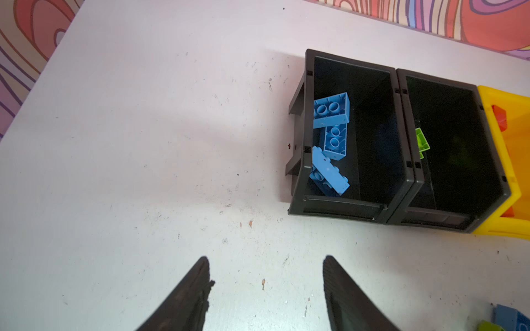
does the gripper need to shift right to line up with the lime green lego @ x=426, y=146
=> Yes.
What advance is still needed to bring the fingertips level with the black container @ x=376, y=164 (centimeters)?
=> 14.8
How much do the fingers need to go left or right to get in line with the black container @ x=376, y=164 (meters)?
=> right 0.143
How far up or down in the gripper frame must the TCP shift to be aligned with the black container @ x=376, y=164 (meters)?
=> down 0.022
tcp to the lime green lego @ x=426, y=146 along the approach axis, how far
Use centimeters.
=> 18.5
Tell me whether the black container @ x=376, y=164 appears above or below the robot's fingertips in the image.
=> Above.
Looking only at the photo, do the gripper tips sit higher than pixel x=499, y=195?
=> No.
